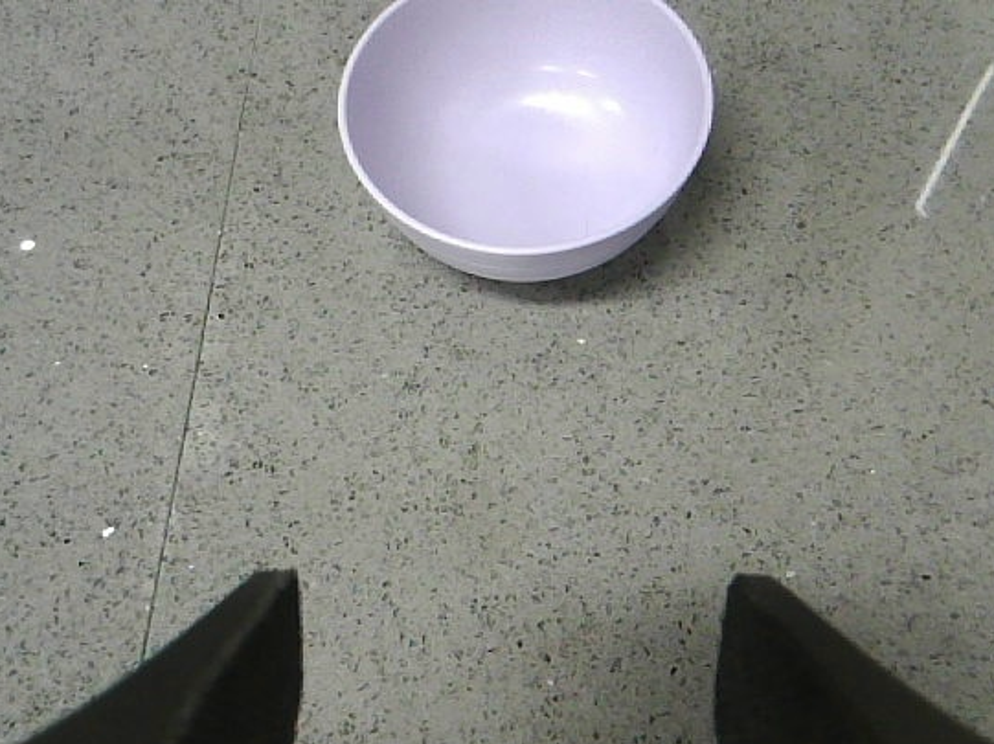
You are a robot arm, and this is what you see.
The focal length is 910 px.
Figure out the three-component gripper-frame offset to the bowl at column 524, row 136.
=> right by 0.2 inches; up by 1.6 inches; forward by 11.4 inches
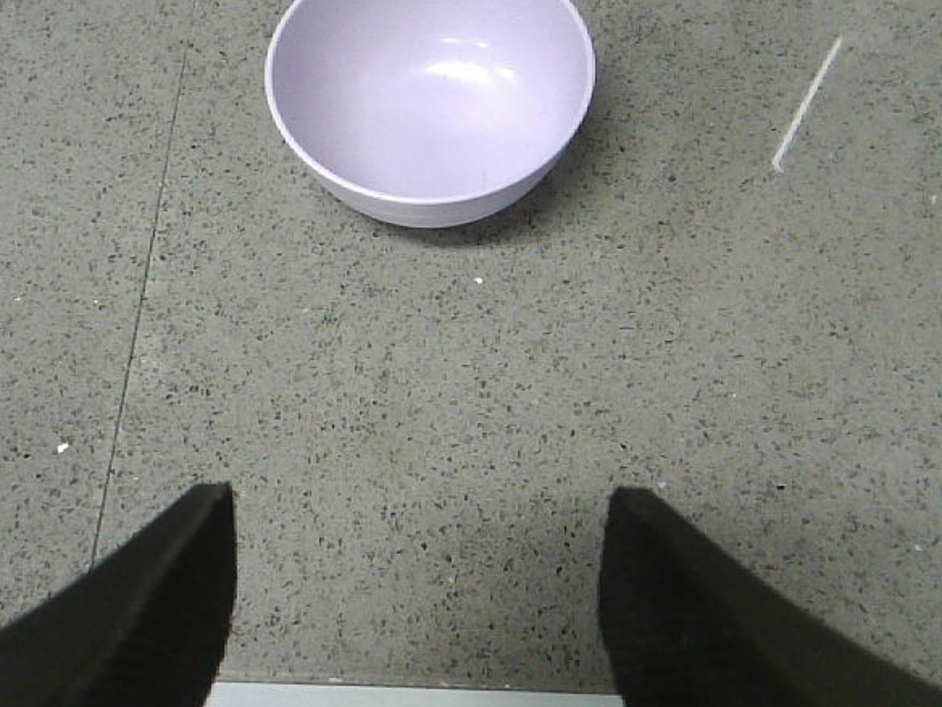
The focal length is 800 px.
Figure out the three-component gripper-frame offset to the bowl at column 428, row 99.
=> right by 0.2 inches; up by 1.7 inches; forward by 11.4 inches
